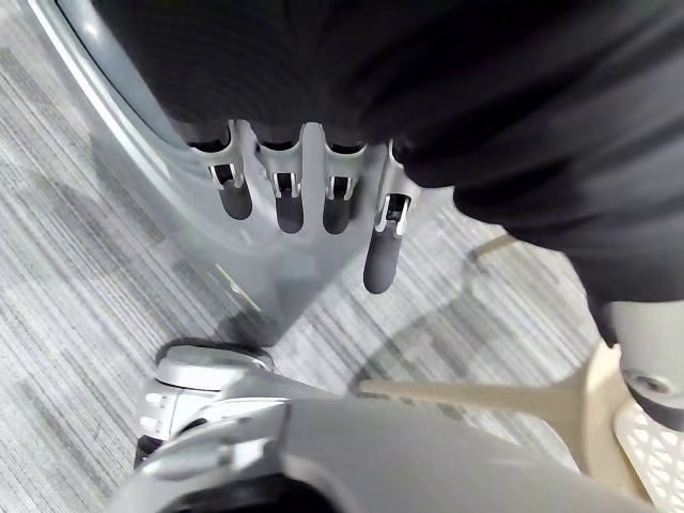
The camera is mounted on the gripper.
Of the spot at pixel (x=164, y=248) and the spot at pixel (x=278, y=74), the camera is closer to the spot at pixel (x=278, y=74).
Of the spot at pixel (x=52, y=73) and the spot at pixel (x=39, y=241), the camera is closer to the spot at pixel (x=39, y=241).
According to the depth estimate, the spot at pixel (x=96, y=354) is 50.2 cm from the camera.
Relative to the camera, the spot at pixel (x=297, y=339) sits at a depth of 57.8 cm.
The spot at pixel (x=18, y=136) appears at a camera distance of 55.9 cm.
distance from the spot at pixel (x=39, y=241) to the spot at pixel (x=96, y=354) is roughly 21.2 cm
